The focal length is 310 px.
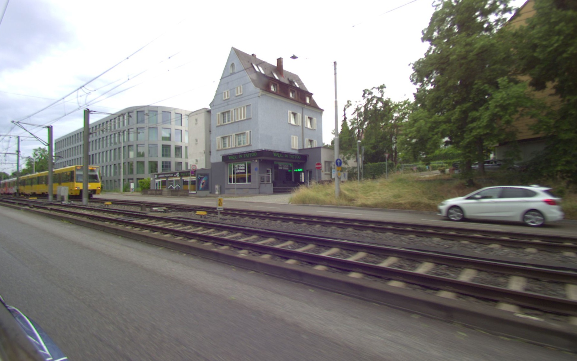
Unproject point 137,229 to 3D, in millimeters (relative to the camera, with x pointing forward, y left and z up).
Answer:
(9773, 4831, -1538)

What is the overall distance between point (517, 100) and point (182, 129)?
211 ft

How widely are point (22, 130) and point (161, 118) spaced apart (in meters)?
39.0

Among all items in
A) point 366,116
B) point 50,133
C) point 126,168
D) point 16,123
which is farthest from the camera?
point 126,168

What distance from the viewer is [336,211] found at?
19.2 meters

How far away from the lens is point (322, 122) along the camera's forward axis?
147 feet

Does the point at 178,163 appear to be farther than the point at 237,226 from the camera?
Yes

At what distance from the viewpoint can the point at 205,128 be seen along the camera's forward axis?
1854 inches

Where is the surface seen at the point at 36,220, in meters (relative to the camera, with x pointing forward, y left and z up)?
(13.52, 11.24, -1.74)

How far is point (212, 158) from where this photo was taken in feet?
132

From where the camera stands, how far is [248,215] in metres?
16.0

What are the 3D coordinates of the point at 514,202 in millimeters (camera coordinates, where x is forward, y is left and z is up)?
(12252, -8782, -824)

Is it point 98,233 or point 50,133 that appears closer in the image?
point 98,233

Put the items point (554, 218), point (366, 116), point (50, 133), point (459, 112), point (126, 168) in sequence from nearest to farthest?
point (554, 218)
point (459, 112)
point (50, 133)
point (366, 116)
point (126, 168)

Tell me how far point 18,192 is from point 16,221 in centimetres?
5628

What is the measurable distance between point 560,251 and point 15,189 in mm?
80018

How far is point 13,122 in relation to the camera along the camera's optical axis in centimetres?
2747

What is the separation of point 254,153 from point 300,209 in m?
16.0

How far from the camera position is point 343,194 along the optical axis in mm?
22675

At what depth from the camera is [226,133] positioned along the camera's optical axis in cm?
3822

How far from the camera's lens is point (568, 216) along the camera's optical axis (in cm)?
1135

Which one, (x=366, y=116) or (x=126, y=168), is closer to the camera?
(x=366, y=116)

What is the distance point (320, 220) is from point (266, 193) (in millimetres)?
21177
